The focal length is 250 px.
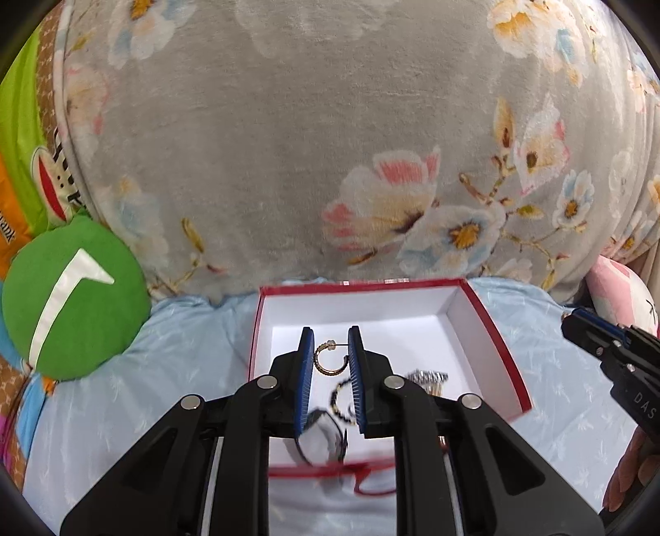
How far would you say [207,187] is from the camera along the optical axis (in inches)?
12.84

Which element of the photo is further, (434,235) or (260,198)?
(434,235)

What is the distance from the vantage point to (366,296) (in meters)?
0.382

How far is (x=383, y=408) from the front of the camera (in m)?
0.069

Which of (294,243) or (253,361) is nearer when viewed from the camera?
(253,361)

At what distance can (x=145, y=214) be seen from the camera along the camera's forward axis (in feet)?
1.116

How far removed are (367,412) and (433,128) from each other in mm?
341

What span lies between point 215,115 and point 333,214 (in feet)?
0.735

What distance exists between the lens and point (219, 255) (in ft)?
1.346

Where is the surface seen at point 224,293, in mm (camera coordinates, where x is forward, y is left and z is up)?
(471, 208, -51)

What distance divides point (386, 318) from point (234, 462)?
39.9 centimetres

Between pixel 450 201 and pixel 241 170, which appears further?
pixel 450 201

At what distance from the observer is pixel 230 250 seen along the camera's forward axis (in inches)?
15.97

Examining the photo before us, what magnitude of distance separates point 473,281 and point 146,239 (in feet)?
2.188

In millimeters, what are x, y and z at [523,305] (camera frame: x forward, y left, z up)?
(437, -427, -84)

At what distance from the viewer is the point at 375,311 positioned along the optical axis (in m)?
0.406

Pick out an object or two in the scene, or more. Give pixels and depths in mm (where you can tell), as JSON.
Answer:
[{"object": "floral blanket", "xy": [288, 144], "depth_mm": 297}, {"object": "gold hoop earring", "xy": [328, 363]}, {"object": "open red box", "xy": [500, 350], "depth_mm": 280}, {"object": "pale blue bed sheet", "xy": [173, 363], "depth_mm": 337}]

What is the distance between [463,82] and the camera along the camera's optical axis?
9.27 inches
